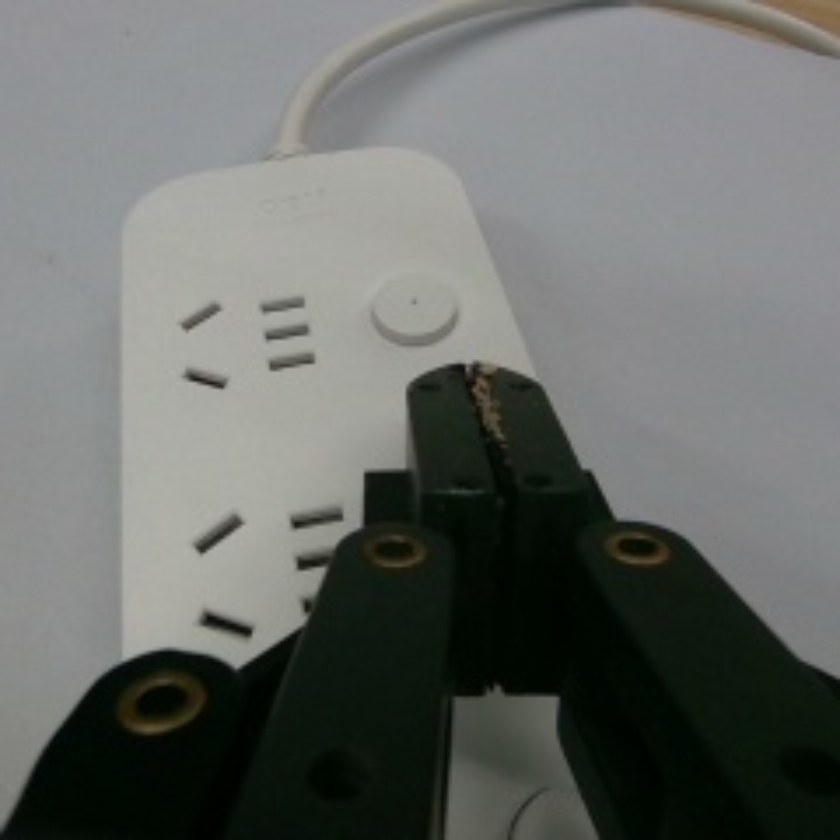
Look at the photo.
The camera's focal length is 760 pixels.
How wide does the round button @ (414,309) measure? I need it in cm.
Just about 1.4cm.
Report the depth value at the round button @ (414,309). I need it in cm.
13.1cm.
